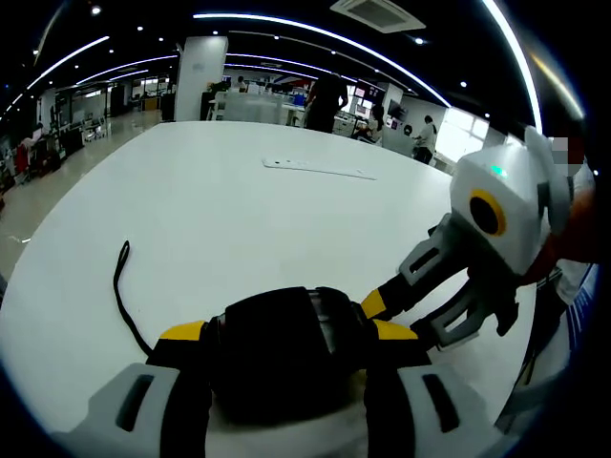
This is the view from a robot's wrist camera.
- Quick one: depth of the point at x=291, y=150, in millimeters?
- ~535 millimeters
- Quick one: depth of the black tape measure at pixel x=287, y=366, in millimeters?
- ~60 millimeters
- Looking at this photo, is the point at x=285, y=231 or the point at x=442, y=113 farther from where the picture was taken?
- the point at x=442, y=113
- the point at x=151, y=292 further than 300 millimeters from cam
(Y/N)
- N
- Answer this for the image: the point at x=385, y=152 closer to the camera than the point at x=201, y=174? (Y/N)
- N
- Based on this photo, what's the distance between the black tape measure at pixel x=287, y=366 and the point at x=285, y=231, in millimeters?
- ~191 millimeters
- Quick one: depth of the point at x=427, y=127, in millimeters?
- ~3221 millimeters
